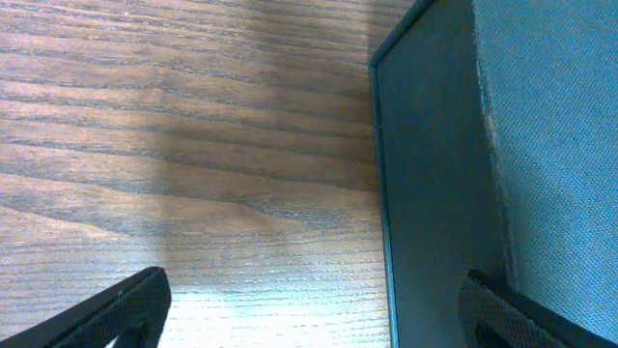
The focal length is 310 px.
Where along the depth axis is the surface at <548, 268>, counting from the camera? 8.3 cm
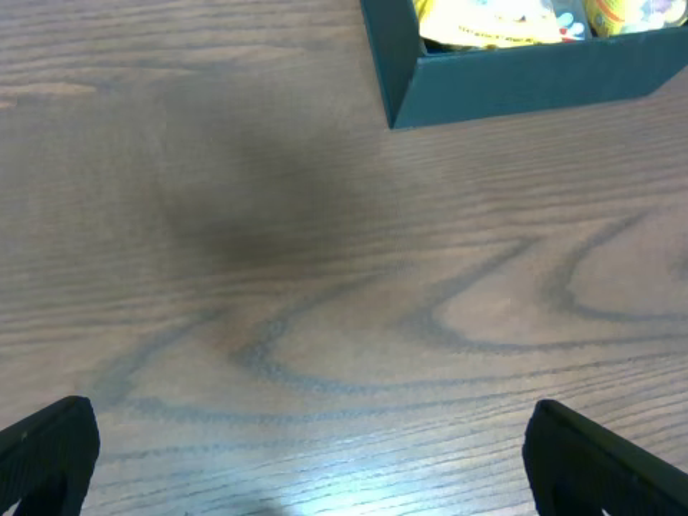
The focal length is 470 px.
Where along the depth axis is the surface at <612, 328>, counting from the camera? 32.0 cm
